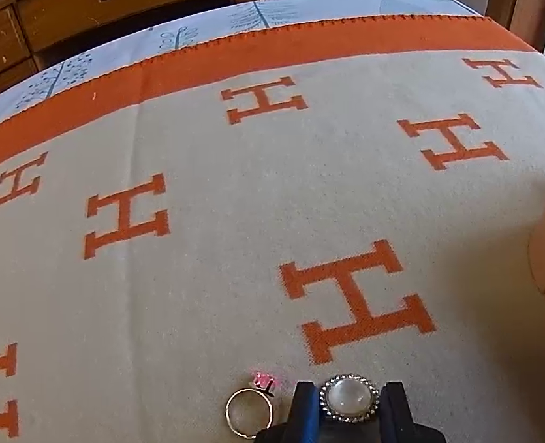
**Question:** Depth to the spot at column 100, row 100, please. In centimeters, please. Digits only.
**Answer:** 28.3

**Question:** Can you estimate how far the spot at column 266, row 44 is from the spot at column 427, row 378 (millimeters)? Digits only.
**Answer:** 272

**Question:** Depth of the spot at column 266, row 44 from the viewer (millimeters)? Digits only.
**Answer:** 301

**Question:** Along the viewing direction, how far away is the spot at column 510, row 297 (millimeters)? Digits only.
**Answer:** 134

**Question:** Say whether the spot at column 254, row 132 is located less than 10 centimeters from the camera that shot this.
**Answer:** no

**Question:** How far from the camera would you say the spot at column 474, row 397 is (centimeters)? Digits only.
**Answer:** 11.2

